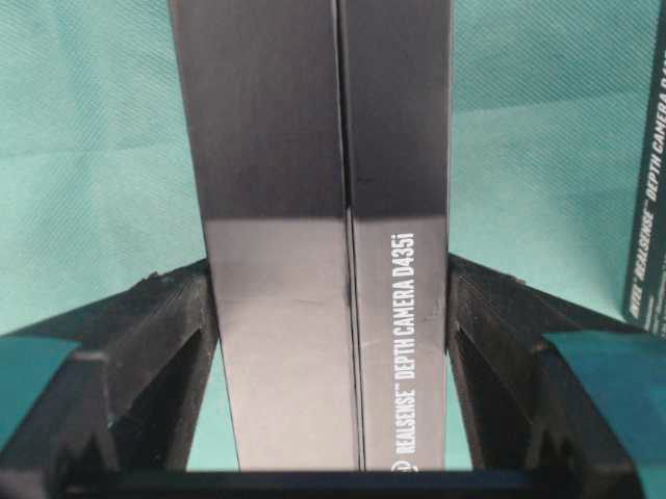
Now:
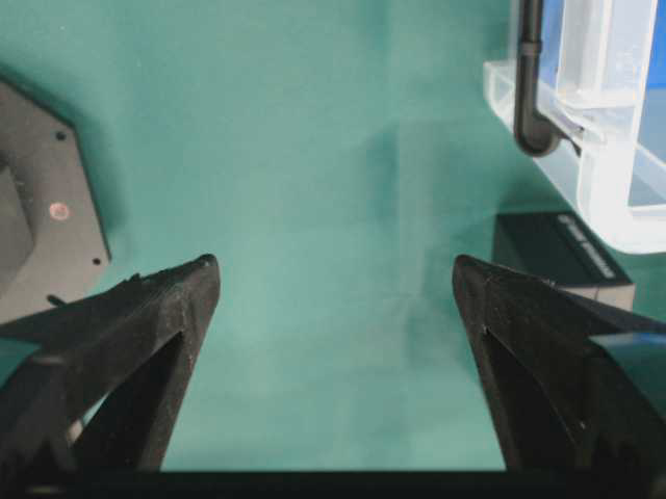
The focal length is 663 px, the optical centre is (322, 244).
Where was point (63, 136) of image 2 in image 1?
out of view
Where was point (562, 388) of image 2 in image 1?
on the gripper
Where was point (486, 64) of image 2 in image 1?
out of view
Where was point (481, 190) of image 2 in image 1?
out of view
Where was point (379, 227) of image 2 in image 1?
out of view
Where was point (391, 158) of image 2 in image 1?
out of view
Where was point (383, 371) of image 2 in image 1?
hidden
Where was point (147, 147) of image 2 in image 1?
out of view
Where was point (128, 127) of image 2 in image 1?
out of view
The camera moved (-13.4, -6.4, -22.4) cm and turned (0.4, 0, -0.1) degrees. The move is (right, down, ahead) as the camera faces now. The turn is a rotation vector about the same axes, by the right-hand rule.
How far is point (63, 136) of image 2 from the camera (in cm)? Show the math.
In image 1: out of view, so can't triangulate
Depth ≈ 36.5 cm
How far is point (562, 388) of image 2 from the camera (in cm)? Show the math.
In image 1: it moves with the camera, so can't triangulate
Depth ≈ 10.2 cm
